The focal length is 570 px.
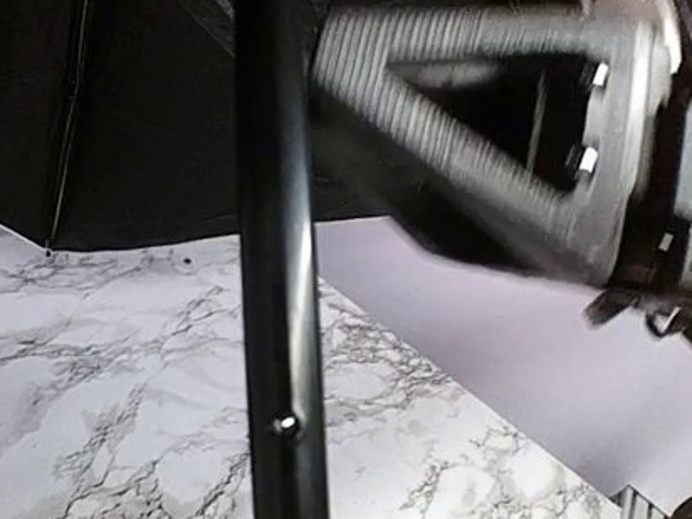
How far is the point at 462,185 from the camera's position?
0.117m

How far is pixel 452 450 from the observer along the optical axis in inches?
21.90

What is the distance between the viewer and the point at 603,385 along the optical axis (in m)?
0.660

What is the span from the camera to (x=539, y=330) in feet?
2.269

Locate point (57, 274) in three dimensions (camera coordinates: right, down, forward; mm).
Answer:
(-287, 14, 515)

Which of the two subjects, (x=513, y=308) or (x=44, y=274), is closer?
(x=44, y=274)

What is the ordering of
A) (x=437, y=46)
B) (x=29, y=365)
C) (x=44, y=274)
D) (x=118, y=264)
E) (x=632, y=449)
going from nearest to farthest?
(x=437, y=46) < (x=29, y=365) < (x=44, y=274) < (x=118, y=264) < (x=632, y=449)

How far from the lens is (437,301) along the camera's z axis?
29.65 inches

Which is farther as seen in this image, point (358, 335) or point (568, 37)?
point (358, 335)

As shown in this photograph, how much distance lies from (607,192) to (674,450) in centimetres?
67.6

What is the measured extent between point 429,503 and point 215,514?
0.665 feet

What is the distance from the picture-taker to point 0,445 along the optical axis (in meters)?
0.319

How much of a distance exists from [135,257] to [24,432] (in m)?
0.297

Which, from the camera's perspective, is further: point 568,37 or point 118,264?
point 118,264

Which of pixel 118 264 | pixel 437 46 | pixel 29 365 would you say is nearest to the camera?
pixel 437 46

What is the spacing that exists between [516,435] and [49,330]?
0.524 metres

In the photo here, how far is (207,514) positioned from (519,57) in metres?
0.354

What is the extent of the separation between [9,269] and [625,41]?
0.539m

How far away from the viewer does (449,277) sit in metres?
0.738

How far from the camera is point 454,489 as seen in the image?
19.72 inches

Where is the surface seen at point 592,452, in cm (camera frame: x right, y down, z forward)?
(33.1, 25.2, 67.8)

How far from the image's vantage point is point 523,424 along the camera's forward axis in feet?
2.350

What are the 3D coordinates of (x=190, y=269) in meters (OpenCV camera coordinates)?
(-0.181, 0.011, 0.643)
